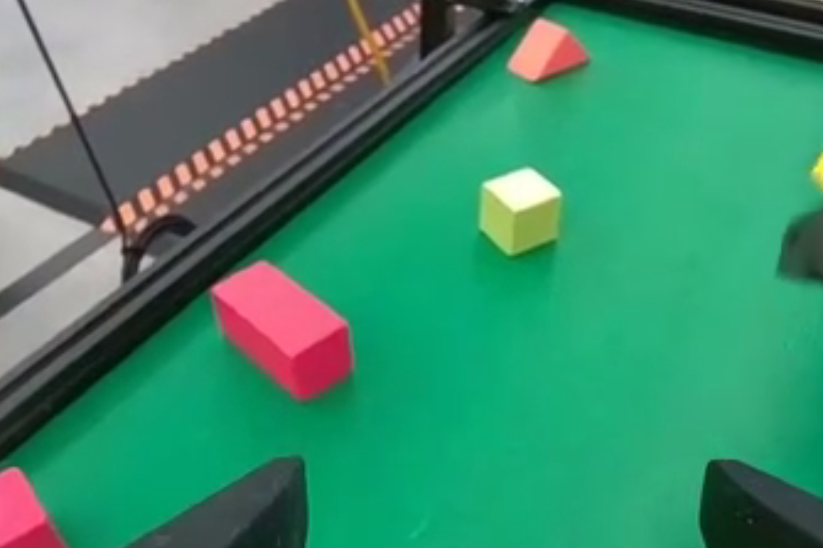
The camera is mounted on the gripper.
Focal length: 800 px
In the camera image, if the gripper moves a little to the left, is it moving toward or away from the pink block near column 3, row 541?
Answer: Toward.
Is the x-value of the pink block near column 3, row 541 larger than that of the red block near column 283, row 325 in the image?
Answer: No.
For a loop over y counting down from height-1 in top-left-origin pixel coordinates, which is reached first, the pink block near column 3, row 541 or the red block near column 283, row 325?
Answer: The pink block.
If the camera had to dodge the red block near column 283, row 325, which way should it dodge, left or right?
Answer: Right.
